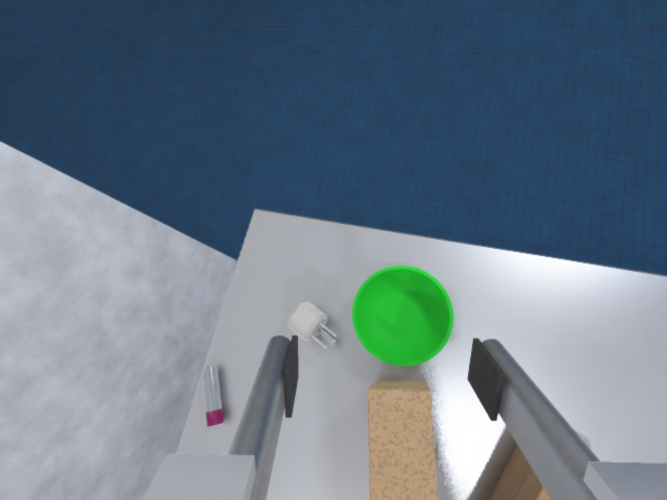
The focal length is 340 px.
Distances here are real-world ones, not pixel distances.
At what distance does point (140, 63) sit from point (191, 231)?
84.8cm

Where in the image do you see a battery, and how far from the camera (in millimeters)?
(212,396), 310 millimeters

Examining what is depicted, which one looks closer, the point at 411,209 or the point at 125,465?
the point at 125,465

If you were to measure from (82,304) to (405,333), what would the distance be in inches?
20.41

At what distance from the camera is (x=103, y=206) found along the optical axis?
539 mm

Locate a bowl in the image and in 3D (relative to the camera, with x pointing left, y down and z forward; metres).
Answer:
[402,316], at (-0.062, 0.059, 0.302)

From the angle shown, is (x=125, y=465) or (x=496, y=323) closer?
(x=496, y=323)

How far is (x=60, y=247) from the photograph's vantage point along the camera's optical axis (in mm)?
488

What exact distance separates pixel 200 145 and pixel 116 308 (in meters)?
0.792

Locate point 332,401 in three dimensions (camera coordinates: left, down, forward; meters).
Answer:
(0.000, 0.134, 0.299)

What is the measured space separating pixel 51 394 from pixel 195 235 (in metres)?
0.658

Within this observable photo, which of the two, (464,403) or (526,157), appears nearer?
(464,403)

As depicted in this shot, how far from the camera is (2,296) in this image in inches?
16.97

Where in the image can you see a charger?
(310, 324)

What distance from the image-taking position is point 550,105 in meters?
0.969

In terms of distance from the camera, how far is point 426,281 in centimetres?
29.1

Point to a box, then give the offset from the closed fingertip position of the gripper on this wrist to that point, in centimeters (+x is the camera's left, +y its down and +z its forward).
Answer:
(401, 442), offset (-2.3, 7.9, 7.9)

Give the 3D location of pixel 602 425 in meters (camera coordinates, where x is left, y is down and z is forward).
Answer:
(-0.201, 0.131, 0.252)

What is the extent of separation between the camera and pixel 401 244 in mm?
324

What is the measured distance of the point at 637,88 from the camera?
3.047 ft

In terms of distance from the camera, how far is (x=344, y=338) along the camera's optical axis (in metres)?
0.312
